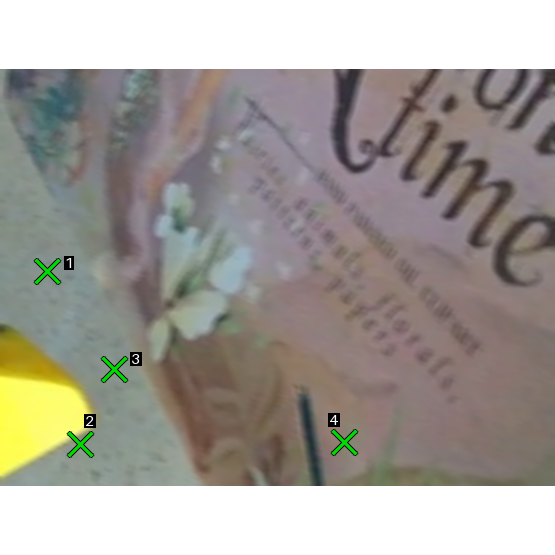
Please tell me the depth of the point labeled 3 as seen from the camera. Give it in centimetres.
Roughly 34.1 centimetres.

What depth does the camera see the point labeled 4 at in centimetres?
The camera is 12.1 centimetres from the point labeled 4.

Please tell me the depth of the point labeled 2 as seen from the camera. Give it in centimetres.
Looks like 35.4 centimetres.

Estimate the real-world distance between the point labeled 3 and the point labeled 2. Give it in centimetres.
I get 4.1 centimetres.

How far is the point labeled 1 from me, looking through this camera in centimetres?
Depth: 40.3 centimetres.

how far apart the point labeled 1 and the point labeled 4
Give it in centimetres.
Around 30.9 centimetres, point to point.

